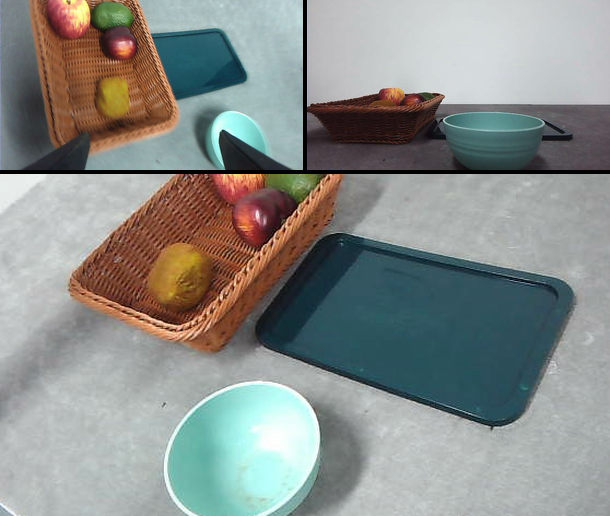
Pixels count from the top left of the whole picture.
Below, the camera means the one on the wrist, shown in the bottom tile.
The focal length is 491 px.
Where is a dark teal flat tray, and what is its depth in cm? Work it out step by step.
Pixel: (416, 321)
Edges: (293, 273), (548, 361)
Apparent size = √((548 - 293)² + (361 - 273)²) = 270 px
Physical size ≈ 26.9 cm
Depth = focal length × physical size / apparent size = 491 × 26.9 / 270 = 48.9 cm
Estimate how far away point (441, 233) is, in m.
0.52
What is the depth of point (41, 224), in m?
0.69
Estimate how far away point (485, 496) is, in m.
0.36
